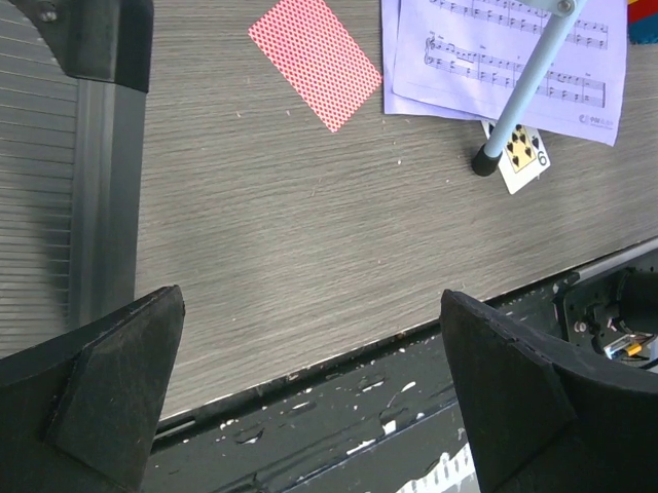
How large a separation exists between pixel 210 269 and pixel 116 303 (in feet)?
0.39

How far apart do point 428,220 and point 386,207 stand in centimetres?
4.1

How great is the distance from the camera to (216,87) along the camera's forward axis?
27.5 centimetres

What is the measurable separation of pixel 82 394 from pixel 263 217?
210mm

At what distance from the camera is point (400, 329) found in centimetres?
34.3

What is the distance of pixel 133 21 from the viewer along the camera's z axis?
0.15m

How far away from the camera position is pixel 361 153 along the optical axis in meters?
0.33

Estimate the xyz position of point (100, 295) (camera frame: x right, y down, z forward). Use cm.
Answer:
(-8.0, 1.7, 15.2)

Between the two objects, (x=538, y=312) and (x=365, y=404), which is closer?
(x=365, y=404)

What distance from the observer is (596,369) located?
0.08 m

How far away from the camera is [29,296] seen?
141mm

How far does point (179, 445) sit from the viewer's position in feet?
0.87

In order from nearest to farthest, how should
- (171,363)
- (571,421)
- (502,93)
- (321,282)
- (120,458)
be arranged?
1. (571,421)
2. (120,458)
3. (171,363)
4. (321,282)
5. (502,93)

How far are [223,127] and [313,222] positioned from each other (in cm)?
8.5

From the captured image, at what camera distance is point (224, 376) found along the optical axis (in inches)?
10.99

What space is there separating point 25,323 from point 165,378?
53 mm

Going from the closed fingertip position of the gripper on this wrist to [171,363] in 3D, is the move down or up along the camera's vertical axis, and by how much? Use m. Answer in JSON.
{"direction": "down", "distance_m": 0.018}

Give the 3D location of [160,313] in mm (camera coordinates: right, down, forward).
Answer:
(-49, 20, 129)

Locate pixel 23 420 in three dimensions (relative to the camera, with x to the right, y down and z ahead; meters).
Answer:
(-0.048, 0.028, 0.068)

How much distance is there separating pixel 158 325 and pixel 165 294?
0.01 meters

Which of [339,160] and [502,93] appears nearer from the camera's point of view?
[339,160]

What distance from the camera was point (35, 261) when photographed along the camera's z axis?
0.461 feet

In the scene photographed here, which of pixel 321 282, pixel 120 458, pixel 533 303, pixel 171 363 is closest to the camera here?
pixel 120 458

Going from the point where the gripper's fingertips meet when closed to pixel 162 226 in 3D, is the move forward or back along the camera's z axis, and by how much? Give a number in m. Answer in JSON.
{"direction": "forward", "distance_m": 0.112}

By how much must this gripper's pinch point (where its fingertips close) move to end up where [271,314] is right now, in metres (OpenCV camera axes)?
(-0.031, 0.026, 0.144)

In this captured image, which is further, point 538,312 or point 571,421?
point 538,312

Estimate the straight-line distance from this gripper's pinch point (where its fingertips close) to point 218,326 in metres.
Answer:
0.15
